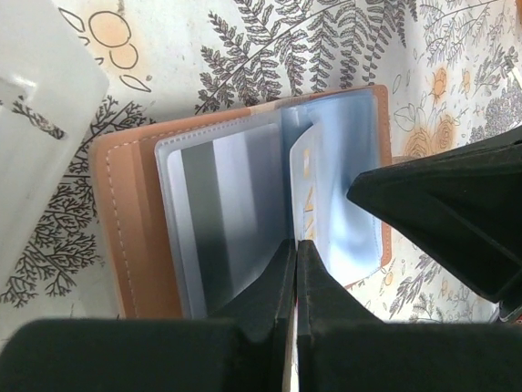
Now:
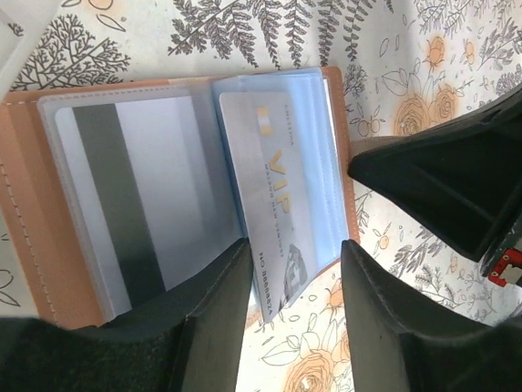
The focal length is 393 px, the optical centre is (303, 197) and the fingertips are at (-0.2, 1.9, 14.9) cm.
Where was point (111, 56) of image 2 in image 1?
[135, 121]
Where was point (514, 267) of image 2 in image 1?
out of view
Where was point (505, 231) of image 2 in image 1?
out of view
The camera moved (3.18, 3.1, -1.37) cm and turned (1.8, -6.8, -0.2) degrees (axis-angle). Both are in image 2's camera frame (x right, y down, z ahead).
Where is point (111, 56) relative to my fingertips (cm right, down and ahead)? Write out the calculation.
In image 1: (135, 121)
Lens distortion: small
With the camera's turn undone = (135, 121) rotated by (-1.8, 6.8, 0.2) degrees = (189, 136)
Disparity in y = 136 − 56 = 80 px
Pixels from centre = 136 − 197 = -61 px
Depth = (focal length × move down − pixels from centre × move ahead) / disparity = (393 × 3.1 − (-61) × (-1.37)) / 80 = (1218.3 − 83.57) / 80 = 1134.73 / 80 = 14.2 cm
Right of the camera = (x − centre x) × depth / focal length = (111 − 303) × 14.2 / 393 = -6.9 cm
Down from the camera = (y − centre y) × depth / focal length = (56 − 197) × 14.2 / 393 = -5.1 cm
Offset = (right, down, depth) − fingertips = (-6.9, -5.1, 14.2) − (-0.2, 1.9, 14.9) = (-6.7, -7.0, -0.7) cm
Between the fingers? no
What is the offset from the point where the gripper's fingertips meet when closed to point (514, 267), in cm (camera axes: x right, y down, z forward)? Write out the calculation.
In image 1: out of view, so can't triangulate
Depth by eye ≈ 16.3 cm
Right of the camera = (x − centre x) × depth / focal length = (514 − 303) × 16.3 / 393 = 8.8 cm
Down from the camera = (y − centre y) × depth / focal length = (267 − 197) × 16.3 / 393 = 2.9 cm
Offset = (right, down, depth) − fingertips = (8.8, 2.9, 16.3) − (-0.2, 1.9, 14.9) = (9.0, 1.0, 1.4) cm
Between the fingers? no
